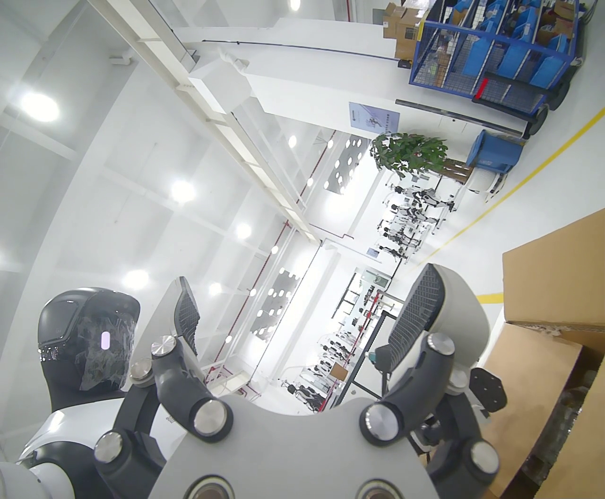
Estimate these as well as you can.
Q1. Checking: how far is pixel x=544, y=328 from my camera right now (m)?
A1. 0.30 meters.

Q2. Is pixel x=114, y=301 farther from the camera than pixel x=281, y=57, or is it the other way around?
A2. Pixel x=281, y=57.

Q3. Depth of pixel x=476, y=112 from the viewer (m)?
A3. 2.77 meters.

